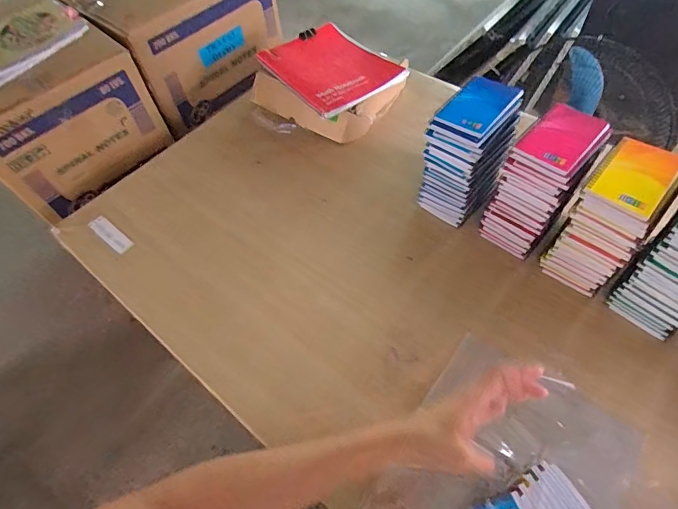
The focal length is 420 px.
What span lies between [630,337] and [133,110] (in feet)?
3.549

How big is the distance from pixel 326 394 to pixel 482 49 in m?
2.503

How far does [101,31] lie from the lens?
35.35 inches

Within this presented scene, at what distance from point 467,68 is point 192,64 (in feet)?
6.528

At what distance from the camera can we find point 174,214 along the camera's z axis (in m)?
0.941

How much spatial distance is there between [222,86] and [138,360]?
1158 millimetres

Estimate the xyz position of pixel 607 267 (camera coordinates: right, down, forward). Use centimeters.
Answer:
(39.4, 1.9, 61.6)

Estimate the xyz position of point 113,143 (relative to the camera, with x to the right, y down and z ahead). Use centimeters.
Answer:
(-51.9, -25.6, 96.6)

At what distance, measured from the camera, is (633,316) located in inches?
25.28

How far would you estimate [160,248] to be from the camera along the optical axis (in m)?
0.949

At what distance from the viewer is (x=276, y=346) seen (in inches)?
26.35

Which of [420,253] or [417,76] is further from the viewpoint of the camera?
[417,76]

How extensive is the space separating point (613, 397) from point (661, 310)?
5.70 inches

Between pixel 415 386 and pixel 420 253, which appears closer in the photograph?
pixel 415 386

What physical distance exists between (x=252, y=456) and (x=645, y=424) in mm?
517

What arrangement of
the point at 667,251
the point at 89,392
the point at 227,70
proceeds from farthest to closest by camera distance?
the point at 89,392 > the point at 227,70 > the point at 667,251

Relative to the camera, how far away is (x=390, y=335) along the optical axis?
663mm

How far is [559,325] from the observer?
65.5 centimetres

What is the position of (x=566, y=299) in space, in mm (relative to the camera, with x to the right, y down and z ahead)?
(367, 73, 676)

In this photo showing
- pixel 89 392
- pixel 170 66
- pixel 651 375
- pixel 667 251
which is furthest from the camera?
pixel 89 392

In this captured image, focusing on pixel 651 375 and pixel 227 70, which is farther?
pixel 227 70

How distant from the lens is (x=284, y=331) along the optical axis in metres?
0.676

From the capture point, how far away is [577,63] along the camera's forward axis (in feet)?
3.354
